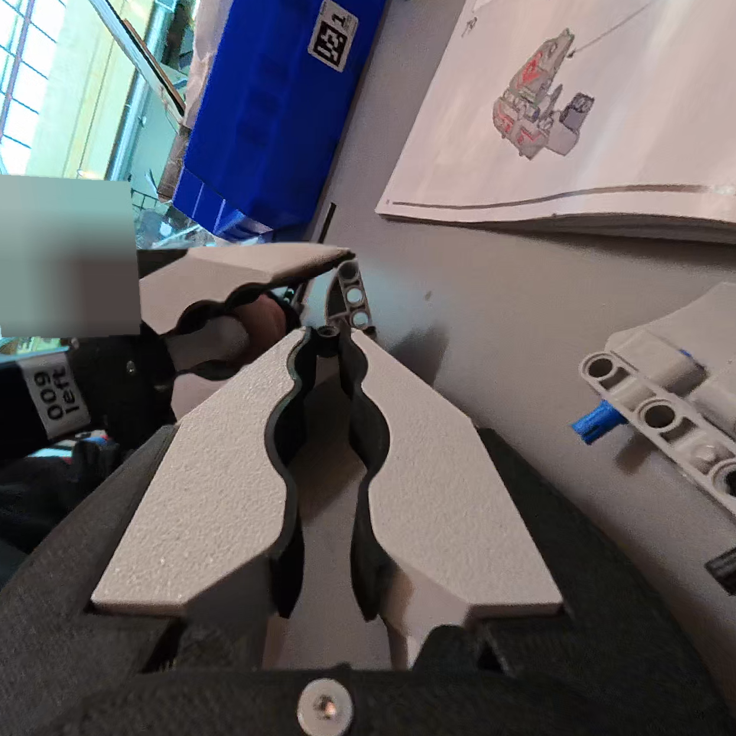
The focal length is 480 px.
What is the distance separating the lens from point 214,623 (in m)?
0.06

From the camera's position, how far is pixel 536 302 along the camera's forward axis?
5.46 inches

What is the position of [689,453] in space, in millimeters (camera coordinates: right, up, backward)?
(52, -14, -83)

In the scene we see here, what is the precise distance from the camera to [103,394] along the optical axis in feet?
0.73

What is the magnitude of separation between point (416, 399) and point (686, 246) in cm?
6.5

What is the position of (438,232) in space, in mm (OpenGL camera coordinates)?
(27, 55, -198)

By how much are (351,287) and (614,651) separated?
4.70 inches

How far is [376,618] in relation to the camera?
157 millimetres

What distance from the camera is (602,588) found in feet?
0.23

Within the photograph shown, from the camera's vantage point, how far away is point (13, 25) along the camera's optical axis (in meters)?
4.67

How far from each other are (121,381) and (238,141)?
20.9cm

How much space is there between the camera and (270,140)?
0.34m

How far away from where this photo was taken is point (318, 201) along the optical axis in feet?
1.23

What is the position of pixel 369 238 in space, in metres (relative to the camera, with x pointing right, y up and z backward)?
(-0.001, 0.070, -0.260)

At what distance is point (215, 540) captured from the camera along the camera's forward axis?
69 millimetres
